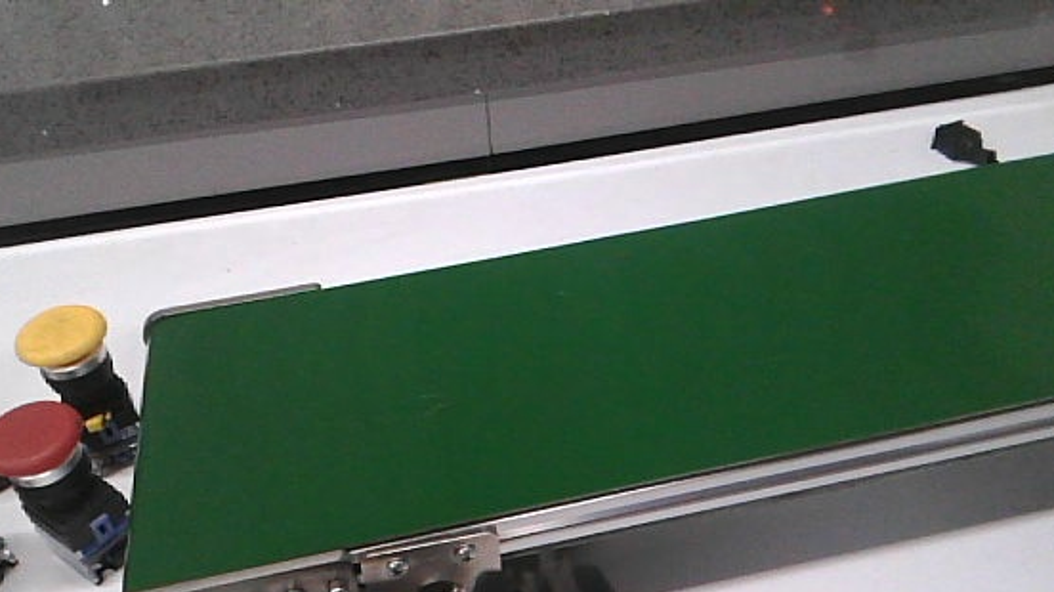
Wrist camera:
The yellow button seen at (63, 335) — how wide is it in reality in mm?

36

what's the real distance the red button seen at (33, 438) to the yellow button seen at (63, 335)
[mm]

62

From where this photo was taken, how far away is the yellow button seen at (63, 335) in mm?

408

